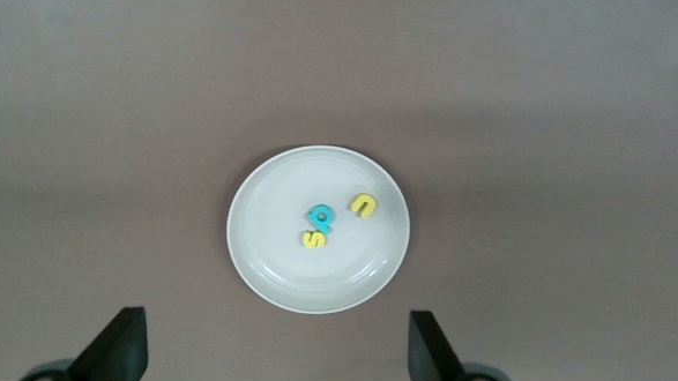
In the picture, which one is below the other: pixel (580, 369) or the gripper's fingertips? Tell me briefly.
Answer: Pixel (580, 369) appears below the gripper's fingertips in the picture.
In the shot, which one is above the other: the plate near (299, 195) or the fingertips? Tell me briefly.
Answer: The plate near (299, 195) appears above the fingertips in the shot.
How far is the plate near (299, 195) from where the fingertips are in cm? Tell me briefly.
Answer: 33.4 cm, roughly.
